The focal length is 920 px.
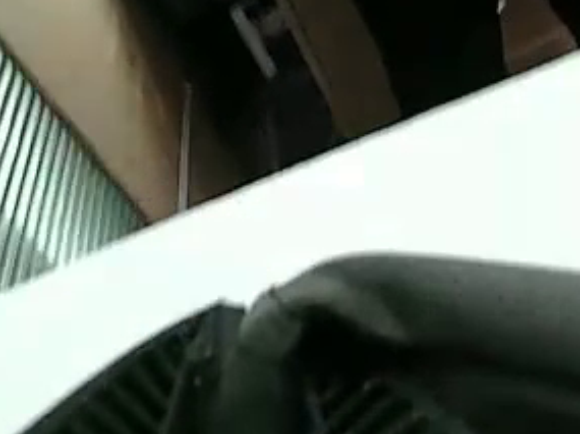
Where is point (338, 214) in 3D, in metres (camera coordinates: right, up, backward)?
(0.031, 0.001, -0.589)

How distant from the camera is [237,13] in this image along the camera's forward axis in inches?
89.26

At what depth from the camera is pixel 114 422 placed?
4.12 inches

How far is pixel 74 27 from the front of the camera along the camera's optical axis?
1.665 metres

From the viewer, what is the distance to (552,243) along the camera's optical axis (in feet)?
1.646

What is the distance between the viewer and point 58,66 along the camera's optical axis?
5.070 feet

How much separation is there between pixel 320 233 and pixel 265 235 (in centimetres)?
4.2

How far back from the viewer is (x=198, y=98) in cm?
207.9

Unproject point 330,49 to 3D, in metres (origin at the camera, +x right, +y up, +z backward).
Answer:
(0.076, 0.314, -1.714)

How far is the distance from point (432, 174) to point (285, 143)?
4.859 feet

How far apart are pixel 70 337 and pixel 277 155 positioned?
144.0cm

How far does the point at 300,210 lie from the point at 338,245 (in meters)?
0.051

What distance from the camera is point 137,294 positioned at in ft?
2.030

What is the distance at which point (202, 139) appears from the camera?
2.000 m

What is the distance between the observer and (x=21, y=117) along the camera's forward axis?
140.2 centimetres

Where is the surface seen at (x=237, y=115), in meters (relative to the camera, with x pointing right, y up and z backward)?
(-0.128, 0.247, -2.218)
